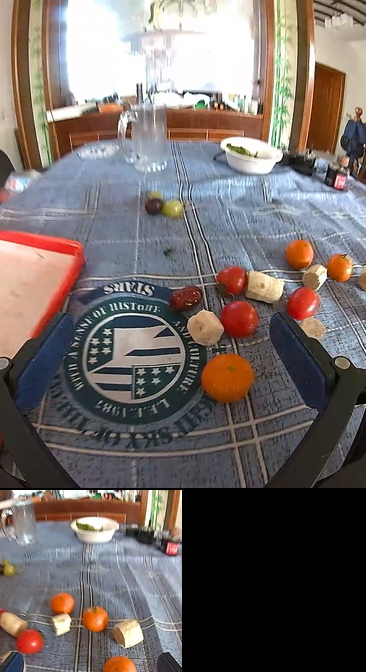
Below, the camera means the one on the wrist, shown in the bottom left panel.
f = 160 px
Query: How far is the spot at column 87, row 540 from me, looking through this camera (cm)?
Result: Looks like 47.6 centimeters.
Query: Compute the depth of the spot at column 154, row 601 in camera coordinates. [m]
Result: I'd say 0.270 meters.
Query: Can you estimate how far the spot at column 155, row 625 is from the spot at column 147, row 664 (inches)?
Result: My estimate is 2.3 inches.
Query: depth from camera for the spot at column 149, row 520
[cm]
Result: Roughly 123.6 centimeters from the viewpoint.
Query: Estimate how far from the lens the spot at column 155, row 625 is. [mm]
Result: Close to 206 millimeters.
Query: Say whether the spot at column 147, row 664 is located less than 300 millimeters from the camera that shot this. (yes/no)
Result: Yes
